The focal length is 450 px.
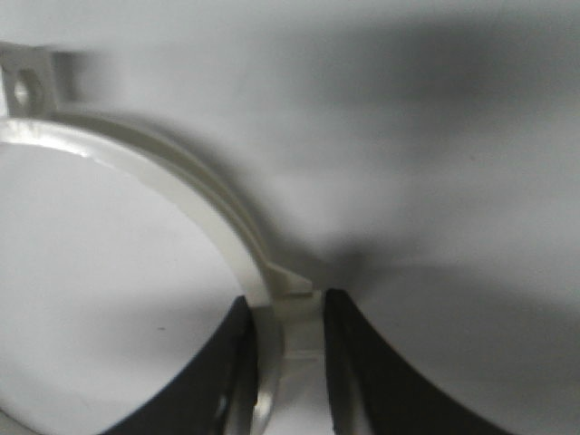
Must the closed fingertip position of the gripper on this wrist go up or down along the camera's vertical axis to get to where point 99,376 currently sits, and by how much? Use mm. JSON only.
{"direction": "down", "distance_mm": 22}

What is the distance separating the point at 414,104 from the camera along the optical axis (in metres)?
0.116

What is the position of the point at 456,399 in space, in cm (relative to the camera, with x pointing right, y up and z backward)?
(5.0, -5.7, -13.4)

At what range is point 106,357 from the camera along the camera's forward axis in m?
0.141

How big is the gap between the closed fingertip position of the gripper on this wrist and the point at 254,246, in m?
0.025

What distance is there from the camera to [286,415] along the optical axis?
0.140 metres

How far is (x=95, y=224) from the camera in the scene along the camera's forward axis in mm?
131

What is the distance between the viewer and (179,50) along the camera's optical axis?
0.118 metres

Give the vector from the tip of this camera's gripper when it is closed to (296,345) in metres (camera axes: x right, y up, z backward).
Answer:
(0.000, -0.005, -0.003)

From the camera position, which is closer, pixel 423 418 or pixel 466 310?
pixel 423 418

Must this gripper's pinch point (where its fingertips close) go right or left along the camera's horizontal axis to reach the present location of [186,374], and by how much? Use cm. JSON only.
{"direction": "left", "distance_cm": 2.1}

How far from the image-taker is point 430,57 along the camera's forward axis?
0.372 feet

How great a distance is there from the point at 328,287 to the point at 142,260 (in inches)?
2.18

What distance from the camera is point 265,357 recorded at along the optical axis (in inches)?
4.44

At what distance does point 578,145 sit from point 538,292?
0.134ft

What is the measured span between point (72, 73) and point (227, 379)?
93 millimetres

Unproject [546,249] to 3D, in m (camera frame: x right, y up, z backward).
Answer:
(0.070, -0.012, -0.122)

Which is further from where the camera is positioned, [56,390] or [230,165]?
[56,390]

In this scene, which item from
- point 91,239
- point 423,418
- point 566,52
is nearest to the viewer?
point 423,418

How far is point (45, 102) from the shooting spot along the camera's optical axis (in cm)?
11.3

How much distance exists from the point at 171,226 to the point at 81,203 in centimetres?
2.7

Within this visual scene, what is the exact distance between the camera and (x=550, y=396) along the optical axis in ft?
0.430

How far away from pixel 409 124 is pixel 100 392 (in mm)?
125

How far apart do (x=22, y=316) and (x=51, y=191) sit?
4.3 centimetres

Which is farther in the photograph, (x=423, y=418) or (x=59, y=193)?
(x=59, y=193)

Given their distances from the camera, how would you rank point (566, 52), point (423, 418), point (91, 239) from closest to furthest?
point (423, 418), point (566, 52), point (91, 239)

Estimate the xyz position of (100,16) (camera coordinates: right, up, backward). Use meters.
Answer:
(-0.049, 0.050, -0.118)
